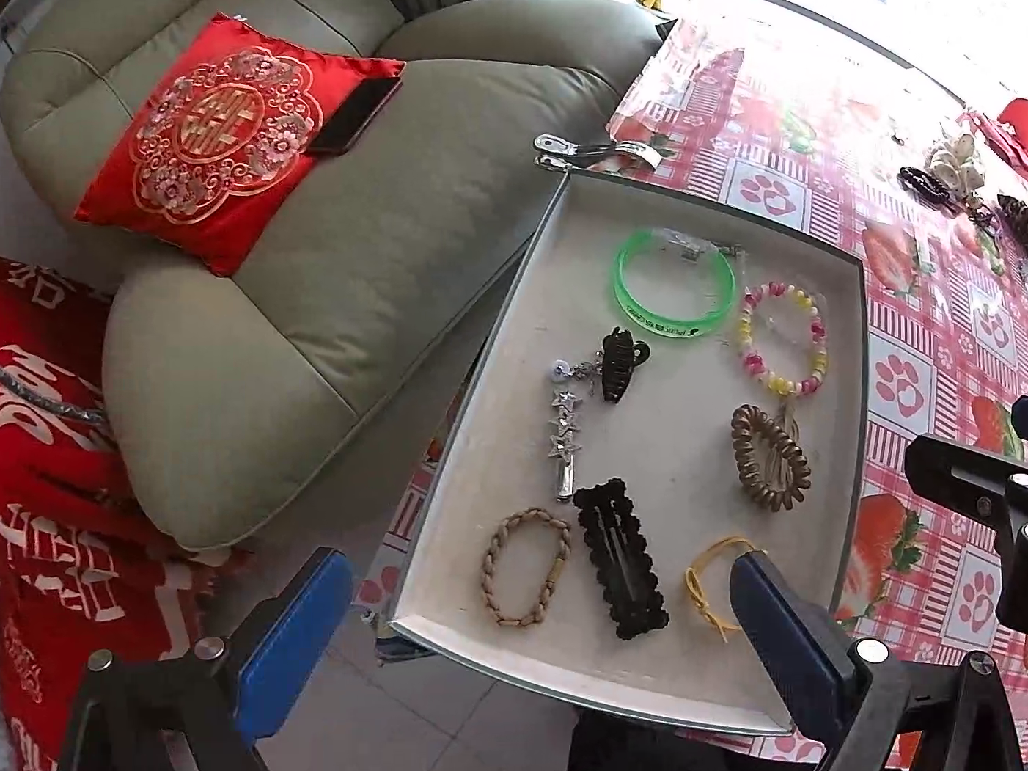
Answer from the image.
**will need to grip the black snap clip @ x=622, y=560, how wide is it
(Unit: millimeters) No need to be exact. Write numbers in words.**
twenty-seven millimetres

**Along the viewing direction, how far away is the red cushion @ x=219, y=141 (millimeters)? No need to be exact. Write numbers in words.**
four hundred eleven millimetres

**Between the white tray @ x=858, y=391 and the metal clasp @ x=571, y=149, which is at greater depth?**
the metal clasp

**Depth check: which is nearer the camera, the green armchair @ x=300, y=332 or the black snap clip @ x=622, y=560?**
the black snap clip

